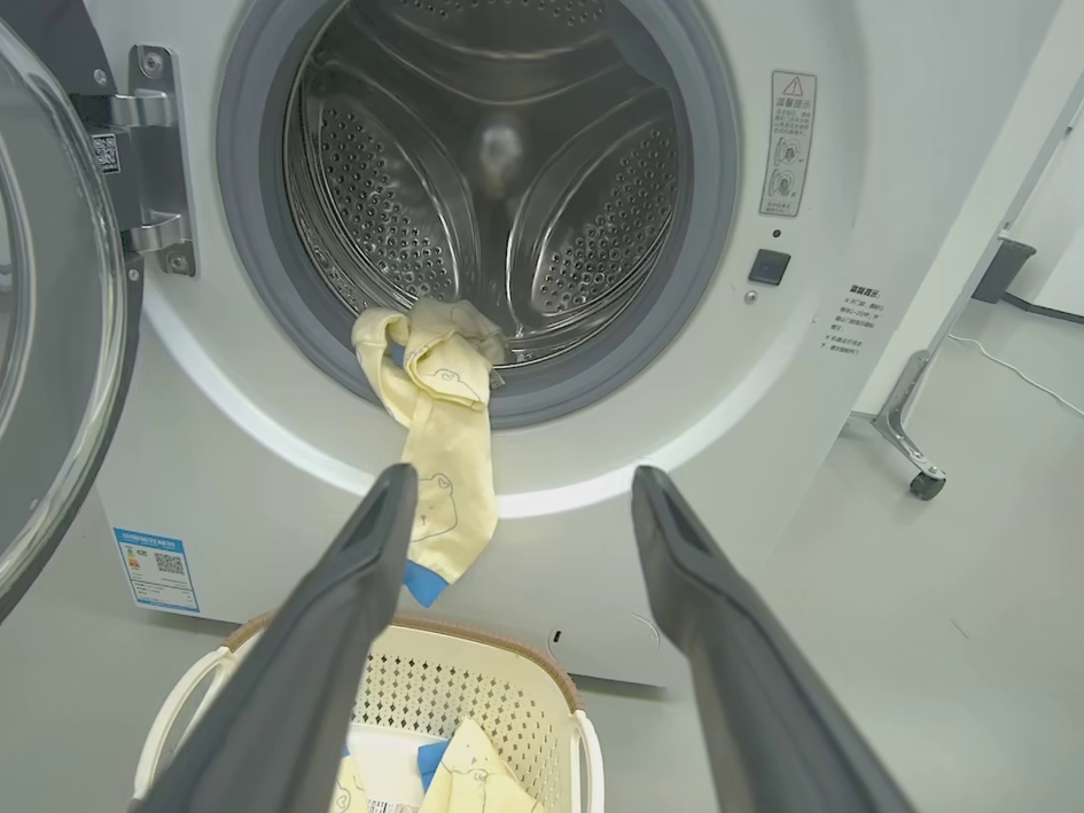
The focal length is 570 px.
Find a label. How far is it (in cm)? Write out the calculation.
Location: (793, 87)
Endpoints: (782, 216), (795, 72)
Apparent span = √((795 − 782)² + (216 − 72)²) = 145 px
Physical span ≈ 8.3 cm
Depth = focal length × physical span ÷ apparent span = 570 × 8.3 ÷ 145 = 32.6 cm
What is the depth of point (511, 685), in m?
0.500
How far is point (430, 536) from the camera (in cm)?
49.1
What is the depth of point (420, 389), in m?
0.440
